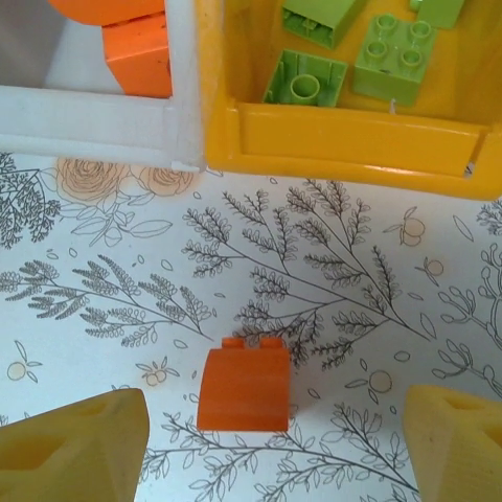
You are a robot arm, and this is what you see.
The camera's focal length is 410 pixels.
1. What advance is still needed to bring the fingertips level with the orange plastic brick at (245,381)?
Approximately 4.3 cm.
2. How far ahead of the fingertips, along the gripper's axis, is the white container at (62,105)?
It's 10.9 cm.
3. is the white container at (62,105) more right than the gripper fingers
No.
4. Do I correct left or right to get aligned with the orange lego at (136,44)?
The answer is left.
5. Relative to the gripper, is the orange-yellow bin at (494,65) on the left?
No.
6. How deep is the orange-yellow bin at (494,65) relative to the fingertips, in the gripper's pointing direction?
Close to 10.3 cm.
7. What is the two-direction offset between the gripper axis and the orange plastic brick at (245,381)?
Shift 1.0 cm to the left and 3.2 cm down.
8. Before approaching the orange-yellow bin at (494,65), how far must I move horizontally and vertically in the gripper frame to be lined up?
In the gripper's own frame, pointing the fingers straight at the orange-yellow bin at (494,65) calls for a shift of 8.6 cm to the right and 7.1 cm up.
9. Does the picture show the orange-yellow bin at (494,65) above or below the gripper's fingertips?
In the picture, the orange-yellow bin at (494,65) is above the gripper's fingertips.
